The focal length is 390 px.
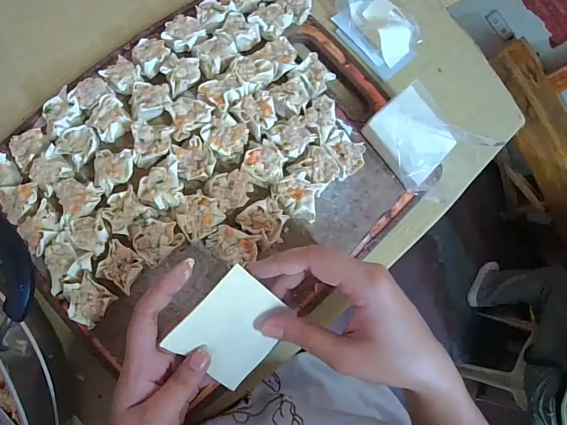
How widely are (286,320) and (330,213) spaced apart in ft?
0.426

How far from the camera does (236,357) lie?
0.876ft

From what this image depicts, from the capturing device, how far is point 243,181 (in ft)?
1.029

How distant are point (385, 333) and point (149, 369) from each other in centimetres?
15.8

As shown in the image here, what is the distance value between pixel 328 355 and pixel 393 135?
0.697 ft

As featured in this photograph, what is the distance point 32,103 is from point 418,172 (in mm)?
379

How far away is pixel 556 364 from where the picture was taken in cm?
99.2

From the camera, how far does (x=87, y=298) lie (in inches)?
10.52

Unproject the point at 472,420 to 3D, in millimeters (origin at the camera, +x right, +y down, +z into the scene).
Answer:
(173, 171, 278)

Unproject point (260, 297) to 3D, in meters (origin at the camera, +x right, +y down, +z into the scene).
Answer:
(-0.015, 0.057, 0.258)

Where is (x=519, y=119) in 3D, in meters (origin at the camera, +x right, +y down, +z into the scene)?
(0.337, -0.142, 0.472)

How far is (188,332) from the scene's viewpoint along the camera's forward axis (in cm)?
24.5

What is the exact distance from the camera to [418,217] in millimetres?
383

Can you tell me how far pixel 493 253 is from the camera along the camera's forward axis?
1.624 m

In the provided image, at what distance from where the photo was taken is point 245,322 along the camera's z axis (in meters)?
0.260

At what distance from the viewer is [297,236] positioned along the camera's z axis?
34.1 cm

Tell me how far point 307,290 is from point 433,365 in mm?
126

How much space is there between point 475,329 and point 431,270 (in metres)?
0.382
